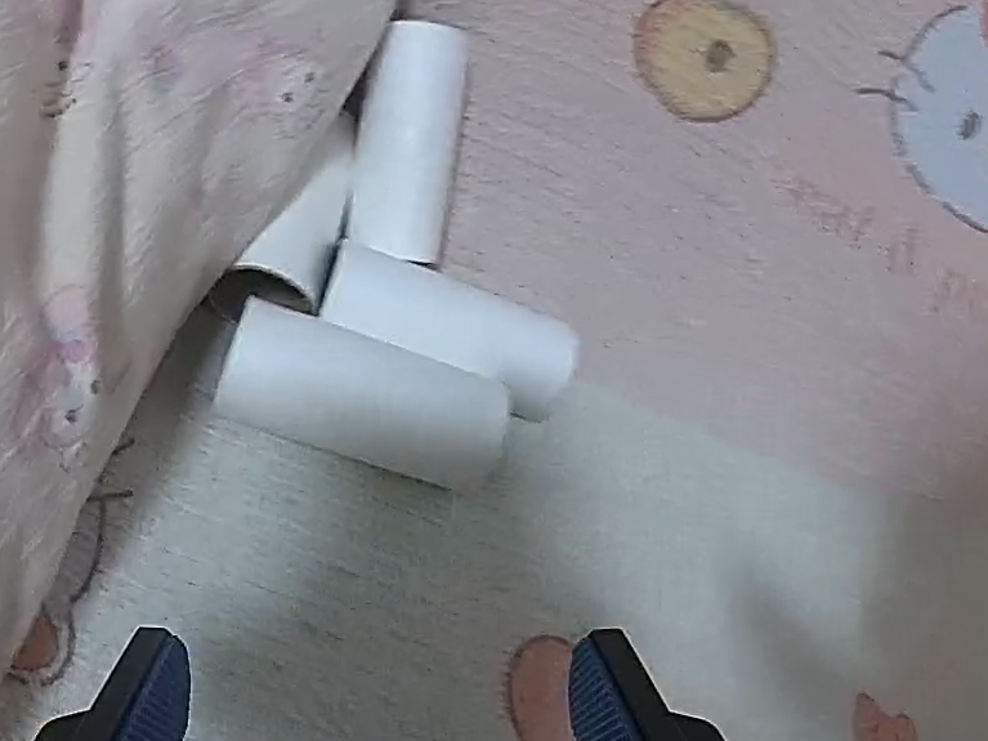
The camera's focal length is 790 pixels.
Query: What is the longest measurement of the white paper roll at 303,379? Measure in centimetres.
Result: about 11.2 cm
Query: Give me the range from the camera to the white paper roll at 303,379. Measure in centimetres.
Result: about 28.7 cm
